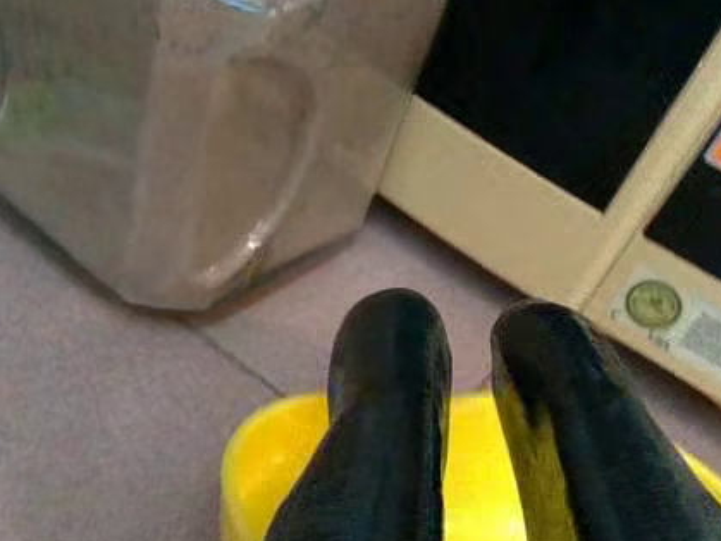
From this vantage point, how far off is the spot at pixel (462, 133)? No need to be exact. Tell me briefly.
About 245 mm from the camera.

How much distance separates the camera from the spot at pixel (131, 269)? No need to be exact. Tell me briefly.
Close to 201 mm.

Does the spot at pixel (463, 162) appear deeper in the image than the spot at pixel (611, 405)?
yep

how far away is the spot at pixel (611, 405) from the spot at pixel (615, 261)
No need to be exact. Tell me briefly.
Looks like 175 mm.

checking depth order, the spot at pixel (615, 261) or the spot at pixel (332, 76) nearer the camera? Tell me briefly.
The spot at pixel (332, 76) sits closer.

